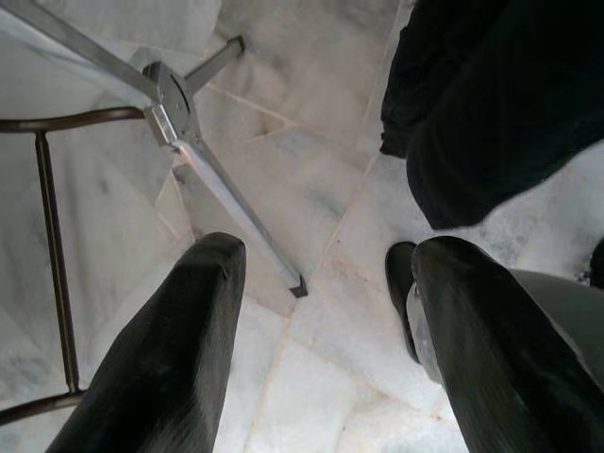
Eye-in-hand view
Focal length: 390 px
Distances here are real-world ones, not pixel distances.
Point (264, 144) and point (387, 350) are 15.3 in apart.
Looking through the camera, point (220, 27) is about 25.7 in away.
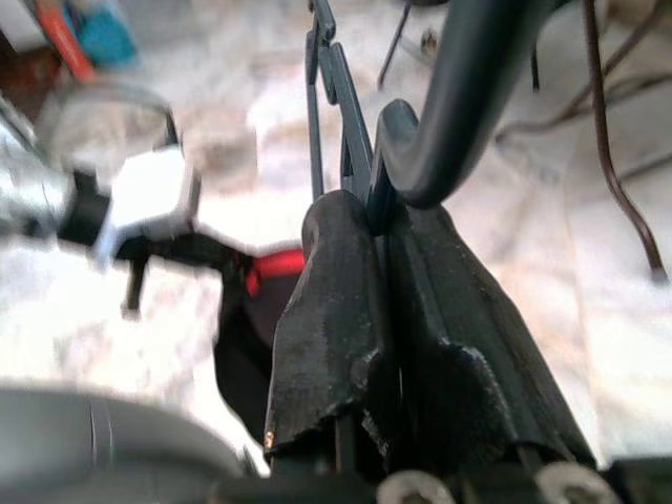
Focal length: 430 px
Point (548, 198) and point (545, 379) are 45.2 in apart.
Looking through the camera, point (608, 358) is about 31.3 in away.
